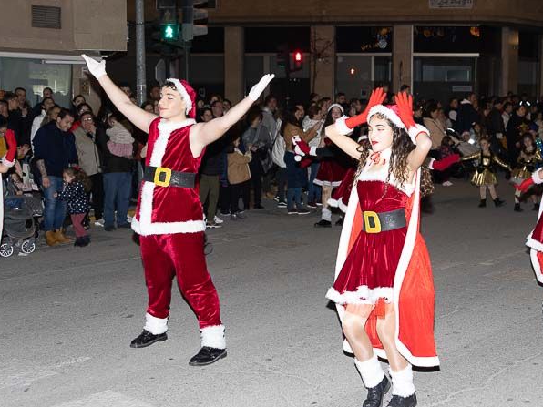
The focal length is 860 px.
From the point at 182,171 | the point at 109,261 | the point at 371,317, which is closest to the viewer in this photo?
the point at 371,317

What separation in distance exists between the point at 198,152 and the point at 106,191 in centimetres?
669

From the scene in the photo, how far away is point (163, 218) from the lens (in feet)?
22.1

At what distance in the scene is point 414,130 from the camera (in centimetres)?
555

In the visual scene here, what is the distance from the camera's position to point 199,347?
7.27 metres

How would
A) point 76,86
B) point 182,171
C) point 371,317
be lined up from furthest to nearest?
1. point 76,86
2. point 182,171
3. point 371,317

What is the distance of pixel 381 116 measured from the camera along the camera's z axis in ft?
18.2

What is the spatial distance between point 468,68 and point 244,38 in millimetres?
9244

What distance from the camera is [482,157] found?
1573cm

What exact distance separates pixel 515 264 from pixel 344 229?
5.26 meters

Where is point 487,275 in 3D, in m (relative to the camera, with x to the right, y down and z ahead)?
(2.52, 0.84, 9.85)

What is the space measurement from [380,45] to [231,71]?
6298 millimetres

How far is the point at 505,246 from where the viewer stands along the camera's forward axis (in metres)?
11.7

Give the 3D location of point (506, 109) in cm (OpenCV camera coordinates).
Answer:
(579, -232, 2071)

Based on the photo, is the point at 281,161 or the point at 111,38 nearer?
the point at 281,161

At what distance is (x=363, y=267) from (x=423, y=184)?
2.40 feet

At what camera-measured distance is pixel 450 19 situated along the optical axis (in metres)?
32.2

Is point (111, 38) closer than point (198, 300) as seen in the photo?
No

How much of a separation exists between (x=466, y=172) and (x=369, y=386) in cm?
1528

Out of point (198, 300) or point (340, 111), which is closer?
point (198, 300)

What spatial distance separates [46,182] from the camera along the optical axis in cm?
1205

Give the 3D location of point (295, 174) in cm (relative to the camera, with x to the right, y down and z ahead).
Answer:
(43, -52, 1522)

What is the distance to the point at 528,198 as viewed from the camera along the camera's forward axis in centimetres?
1572
